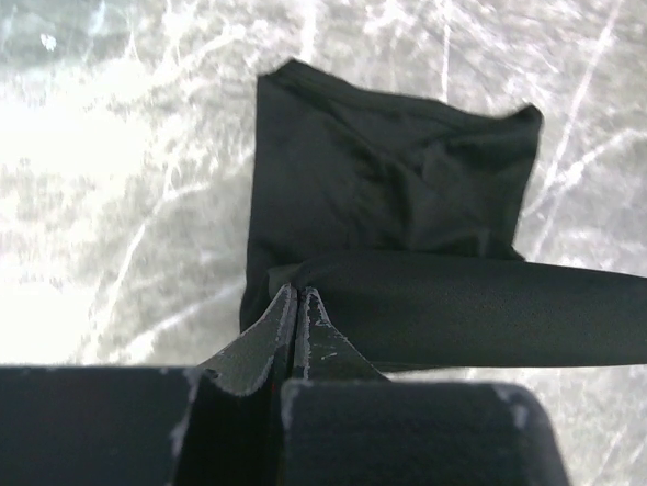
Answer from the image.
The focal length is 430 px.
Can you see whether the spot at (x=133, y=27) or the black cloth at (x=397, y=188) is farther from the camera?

Farther: the black cloth at (x=397, y=188)

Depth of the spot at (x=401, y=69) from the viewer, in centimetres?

I'd estimate 30.8 cm.

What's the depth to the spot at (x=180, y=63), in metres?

0.254 m or so.

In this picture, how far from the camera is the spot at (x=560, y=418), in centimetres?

It's roughly 42.4 cm from the lens.

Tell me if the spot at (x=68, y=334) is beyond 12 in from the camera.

No

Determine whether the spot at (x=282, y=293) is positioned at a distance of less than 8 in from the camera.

Yes

